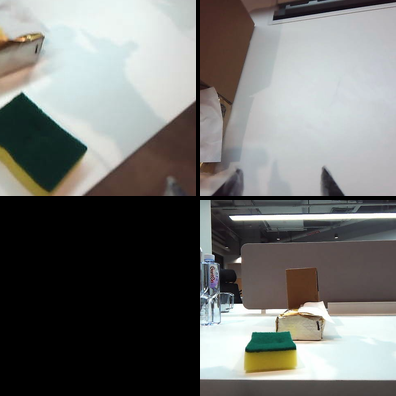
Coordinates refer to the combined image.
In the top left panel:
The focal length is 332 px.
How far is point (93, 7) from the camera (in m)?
0.599
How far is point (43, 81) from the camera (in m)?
0.450
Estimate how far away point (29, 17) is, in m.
0.455
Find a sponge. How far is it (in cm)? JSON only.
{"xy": [32, 144], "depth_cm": 35.1}
